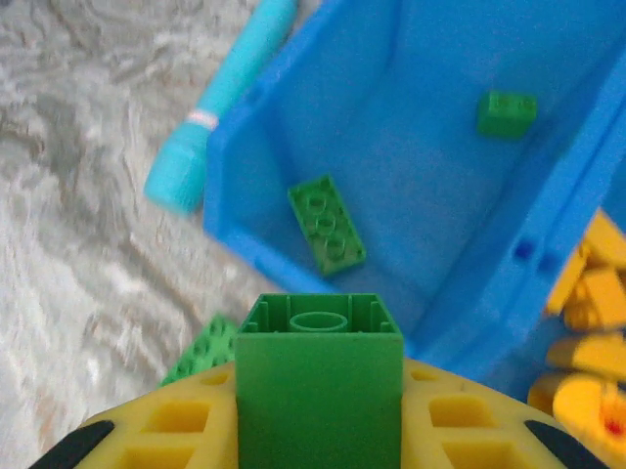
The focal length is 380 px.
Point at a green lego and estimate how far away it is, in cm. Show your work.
Location: (318, 363)
Opposite edges: (237, 381), (401, 381)
Size in the image = 401 - 237 = 164 px
Physical size ≈ 3.1 cm
Depth = focal length × physical size / size in the image = 380 × 3.1 / 164 = 7.2 cm
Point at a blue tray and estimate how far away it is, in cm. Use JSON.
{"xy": [470, 220], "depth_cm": 27.1}
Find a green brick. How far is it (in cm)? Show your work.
Location: (507, 114)
Opposite edges: (479, 111), (535, 119)
Size in the image = √((535 - 479)² + (119 - 111)²) = 57 px
Physical size ≈ 3.8 cm
Depth = focal length × physical size / size in the image = 380 × 3.8 / 57 = 25.3 cm
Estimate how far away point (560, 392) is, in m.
0.207
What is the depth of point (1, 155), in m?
0.323
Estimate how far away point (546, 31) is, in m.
0.237
